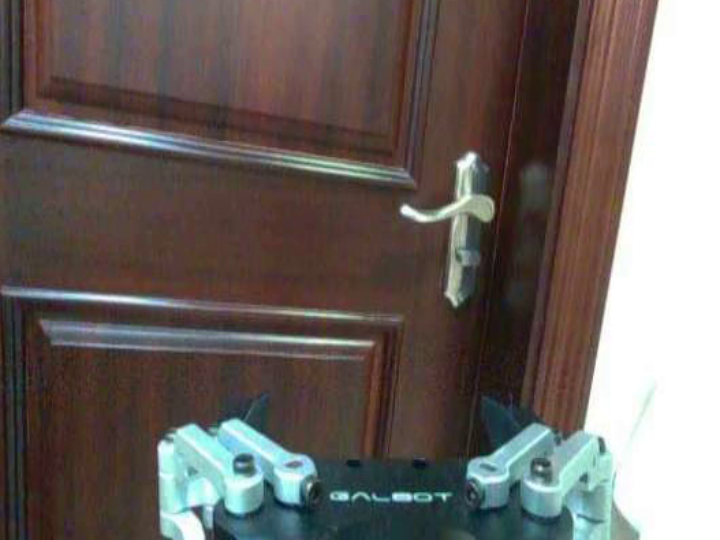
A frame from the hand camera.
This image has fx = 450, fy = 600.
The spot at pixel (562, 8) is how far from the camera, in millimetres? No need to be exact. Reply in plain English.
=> From the lens, the spot at pixel (562, 8) is about 493 millimeters away.
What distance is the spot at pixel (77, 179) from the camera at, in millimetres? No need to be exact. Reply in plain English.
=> The spot at pixel (77, 179) lies at roughly 468 millimeters from the camera.
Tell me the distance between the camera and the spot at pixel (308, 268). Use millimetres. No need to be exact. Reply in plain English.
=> The spot at pixel (308, 268) is at a depth of 541 millimeters.
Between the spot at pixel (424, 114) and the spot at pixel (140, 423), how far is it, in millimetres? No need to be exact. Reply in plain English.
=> The spot at pixel (140, 423) and the spot at pixel (424, 114) sit about 442 millimeters from each other.
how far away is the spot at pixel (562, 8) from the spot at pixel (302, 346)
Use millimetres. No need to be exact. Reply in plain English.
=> Going straight from the spot at pixel (302, 346) to the spot at pixel (562, 8) covers 420 millimeters.
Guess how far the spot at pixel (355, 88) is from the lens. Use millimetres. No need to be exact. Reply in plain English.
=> Looking through the camera, the spot at pixel (355, 88) is about 521 millimeters away.
